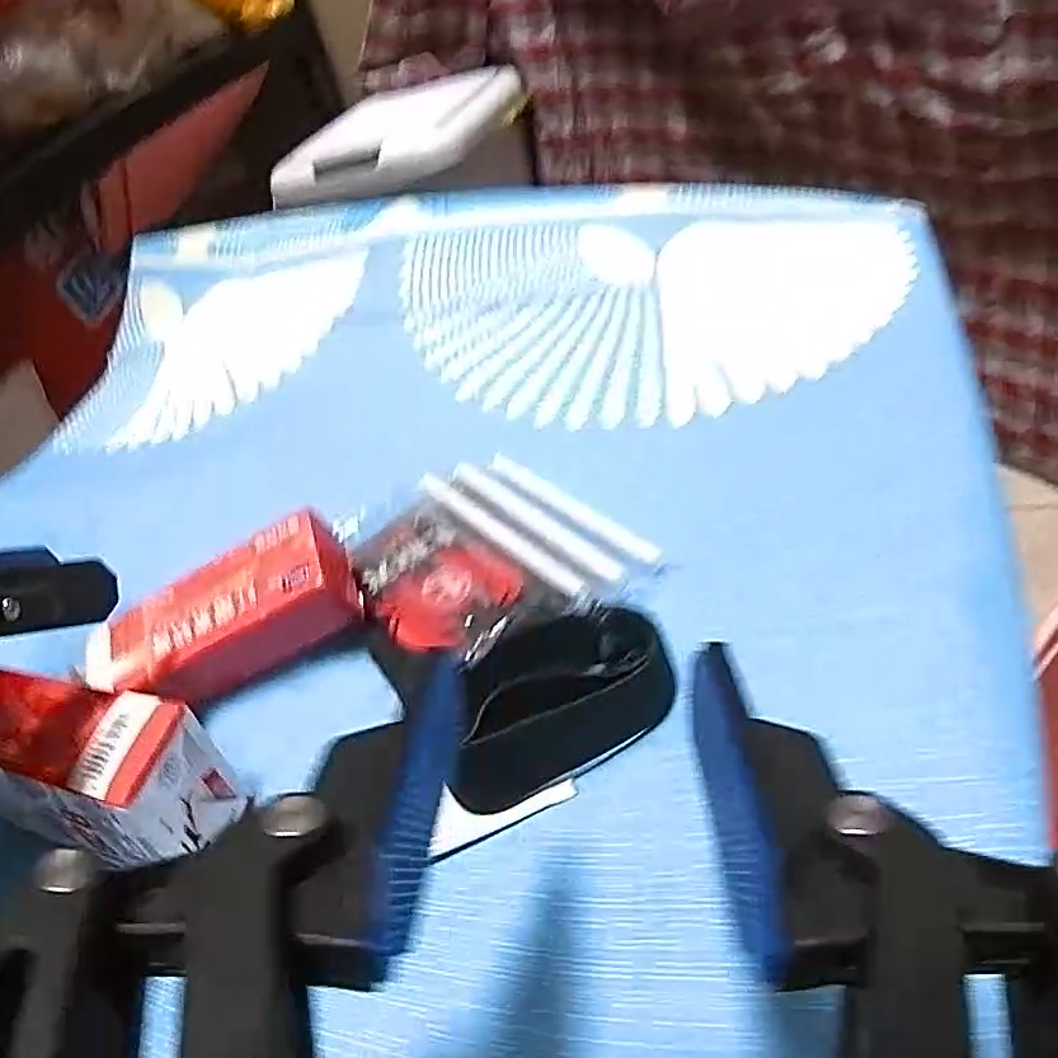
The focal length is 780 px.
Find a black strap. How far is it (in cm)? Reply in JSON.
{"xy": [564, 710], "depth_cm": 18.3}
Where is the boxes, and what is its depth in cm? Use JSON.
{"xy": [229, 621], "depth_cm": 22.7}
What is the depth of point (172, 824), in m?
0.177
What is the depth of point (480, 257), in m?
0.408
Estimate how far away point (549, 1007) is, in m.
0.147
